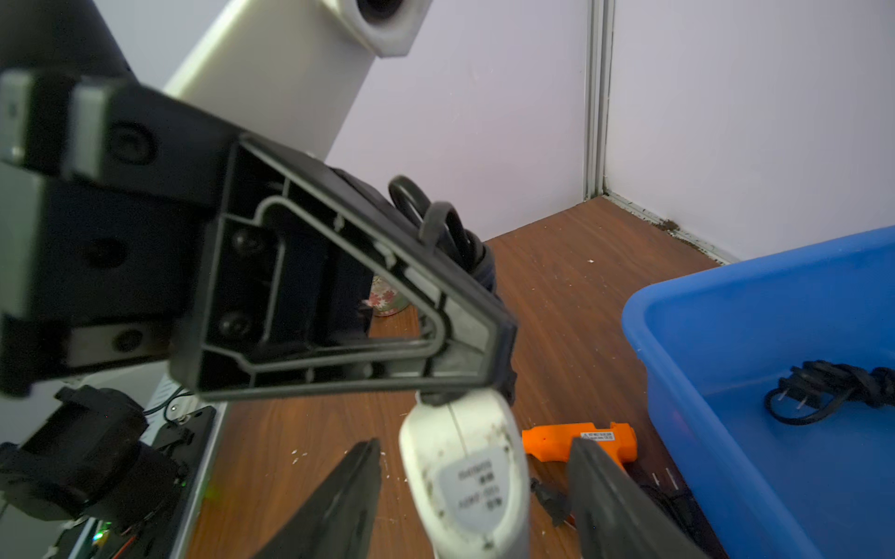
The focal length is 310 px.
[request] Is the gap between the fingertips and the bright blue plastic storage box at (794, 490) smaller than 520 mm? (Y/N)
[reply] Y
